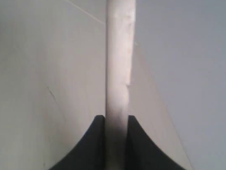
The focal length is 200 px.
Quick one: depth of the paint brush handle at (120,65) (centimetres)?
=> ~7.9 cm.
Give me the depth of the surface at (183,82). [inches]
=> ~21.9 in.
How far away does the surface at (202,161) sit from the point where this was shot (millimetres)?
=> ~465 mm.
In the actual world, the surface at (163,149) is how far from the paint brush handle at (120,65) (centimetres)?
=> ~40.1 cm.
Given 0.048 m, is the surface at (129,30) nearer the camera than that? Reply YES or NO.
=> NO.
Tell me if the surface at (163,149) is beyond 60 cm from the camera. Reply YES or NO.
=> NO.
